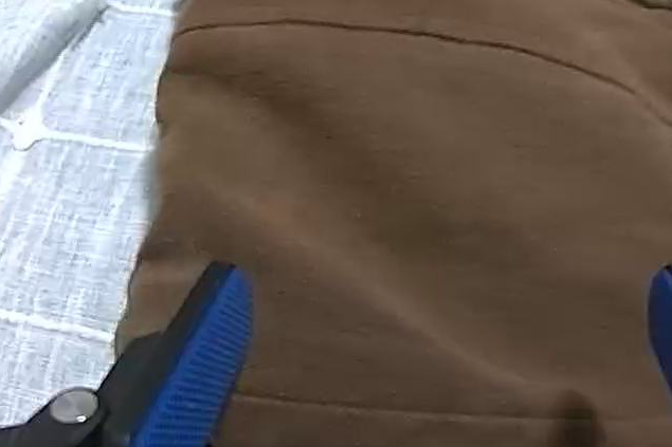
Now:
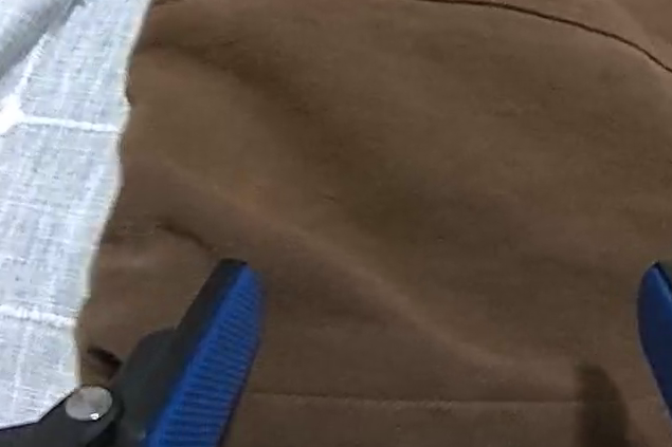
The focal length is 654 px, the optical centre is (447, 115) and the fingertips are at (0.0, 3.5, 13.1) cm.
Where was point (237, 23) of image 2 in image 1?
[265, 54]
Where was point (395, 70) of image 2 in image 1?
[417, 103]
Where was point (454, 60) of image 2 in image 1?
[471, 96]
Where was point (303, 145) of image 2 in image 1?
[331, 170]
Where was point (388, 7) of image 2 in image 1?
[409, 45]
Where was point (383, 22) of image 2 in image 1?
[405, 59]
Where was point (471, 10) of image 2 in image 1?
[486, 51]
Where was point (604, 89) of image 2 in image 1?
[607, 128]
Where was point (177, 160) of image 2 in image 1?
[214, 182]
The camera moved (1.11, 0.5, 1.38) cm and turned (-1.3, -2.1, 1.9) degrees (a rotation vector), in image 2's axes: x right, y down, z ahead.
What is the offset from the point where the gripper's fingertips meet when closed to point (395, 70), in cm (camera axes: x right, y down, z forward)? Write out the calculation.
Match in image 1: (417, 103)
Lens distortion: small
Without the rotation = (417, 103) rotated by (1.3, 2.1, -1.9) degrees = (440, 89)
Disparity in x = 440 - 395 = 45 px
Pixels from centre = 440 - 447 = -7 px
Depth = (focal length × move right - pixels from centre × move ahead) / disparity = (654 × 1.11 - (-7) × 1.38) / 45 = (725.94 - (-9.66)) / 45 = 735.6 / 45 = 16.3 cm
Right of the camera = (x - centre x) × depth / focal length = (395 - 447) × 16.3 / 654 = -1.3 cm
Down from the camera = (y - centre y) × depth / focal length = (70 - 115) × 16.3 / 654 = -1.1 cm
Offset = (right, down, depth) - fingertips = (-1.3, -1.1, 16.3) - (0.0, 3.5, 13.1) = (-1.3, -4.6, 3.2) cm
Between the fingers? no
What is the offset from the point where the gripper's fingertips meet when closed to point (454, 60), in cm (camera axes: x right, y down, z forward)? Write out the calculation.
Match in image 1: (471, 96)
Lens distortion: small
Without the rotation = (471, 96) rotated by (1.3, 2.1, -1.9) degrees = (494, 80)
Disparity in x = 494 - 454 = 40 px
Pixels from centre = 494 - 447 = 47 px
Depth = (focal length × move right - pixels from centre × move ahead) / disparity = (654 × 1.11 - 47 × 1.38) / 40 = (725.94 - 64.86) / 40 = 661.08 / 40 = 16.5 cm
Right of the camera = (x - centre x) × depth / focal length = (454 - 447) × 16.5 / 654 = 0.2 cm
Down from the camera = (y - centre y) × depth / focal length = (60 - 115) × 16.5 / 654 = -1.4 cm
Offset = (right, down, depth) - fingertips = (0.2, -1.4, 16.5) - (0.0, 3.5, 13.1) = (0.2, -4.9, 3.4) cm
Between the fingers? no
